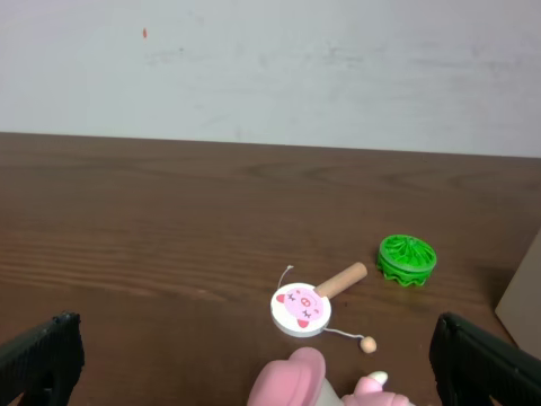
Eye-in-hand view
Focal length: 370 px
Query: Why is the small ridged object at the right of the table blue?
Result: It isn't blue; the small ridged object at the right is bright green.
Query: Which one's nearer, the pink toy at x=295, y=378 or point x=303, y=270?
Result: The pink toy at x=295, y=378, I think.
Query: How far apart, point to point, are point x=27, y=353 and the pink toy at x=295, y=378?
Result: It's about 16 cm.
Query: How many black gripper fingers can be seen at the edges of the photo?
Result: Two
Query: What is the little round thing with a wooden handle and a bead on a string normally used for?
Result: It's a toy rattle drum, twisted back and forth so that the beads strike it and make noise.
